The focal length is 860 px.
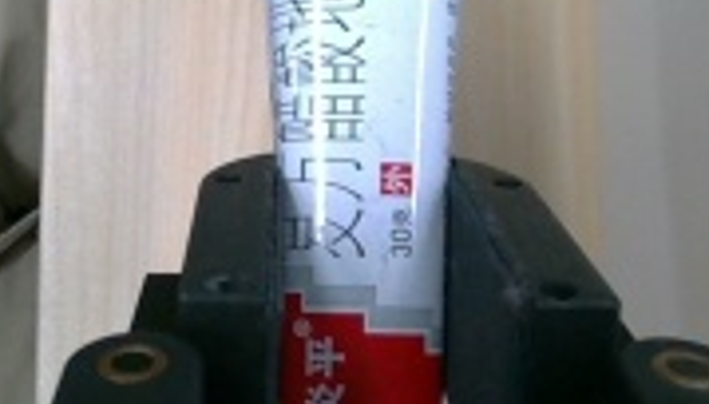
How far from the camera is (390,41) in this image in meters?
0.08

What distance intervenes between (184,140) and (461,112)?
7.8cm

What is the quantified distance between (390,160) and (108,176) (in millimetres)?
168

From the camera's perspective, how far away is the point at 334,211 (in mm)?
82

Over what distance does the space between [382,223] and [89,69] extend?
17.9 cm

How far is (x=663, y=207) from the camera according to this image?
24.6 cm

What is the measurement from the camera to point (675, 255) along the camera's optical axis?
244mm

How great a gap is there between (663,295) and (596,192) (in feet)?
0.11

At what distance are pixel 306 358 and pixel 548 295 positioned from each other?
0.02 meters

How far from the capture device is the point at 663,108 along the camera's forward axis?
0.25 metres

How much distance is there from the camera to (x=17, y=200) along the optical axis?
0.36 metres

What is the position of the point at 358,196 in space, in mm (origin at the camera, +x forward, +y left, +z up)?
(82, 0, 1)

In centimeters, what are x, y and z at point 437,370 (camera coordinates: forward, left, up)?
(8.4, -0.8, -1.6)

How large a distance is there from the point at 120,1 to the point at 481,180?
183 mm

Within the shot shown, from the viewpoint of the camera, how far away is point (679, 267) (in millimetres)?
244

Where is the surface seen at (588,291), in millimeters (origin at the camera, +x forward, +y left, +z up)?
(72, -19, -7)

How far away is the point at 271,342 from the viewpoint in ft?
0.24

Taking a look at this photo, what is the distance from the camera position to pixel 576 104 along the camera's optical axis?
24.9 centimetres
